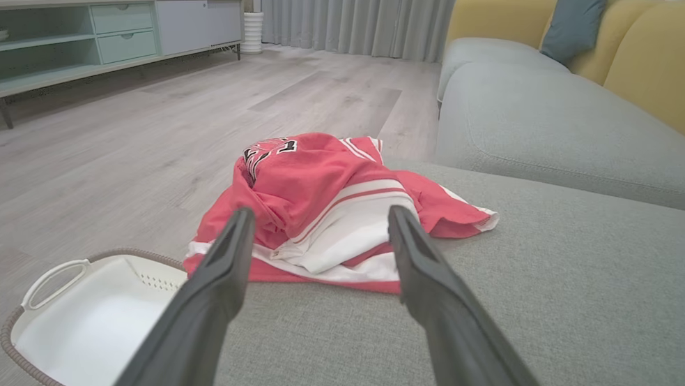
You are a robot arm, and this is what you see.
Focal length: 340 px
> Find the distance between the garment at 326,208 and the TV cabinet at 67,40.
Approximately 197 centimetres.
> Find the distance between point 197,120 and point 302,3.
Approximately 272 centimetres.
> Find the distance between point 221,12 and point 576,70.
Approximately 241 centimetres.
> Find the distance between point 259,85 and point 607,102.
Approximately 191 centimetres.
> At what distance from the camera does the garment at 326,208 appear?
Roughly 31 centimetres.
> Depth of the TV cabinet at 67,40 from the viewer?
Around 154 centimetres.
> please estimate depth for point 197,120
163 centimetres from the camera.
> what is distance of point 259,85 to the camera
Depth: 228 centimetres.
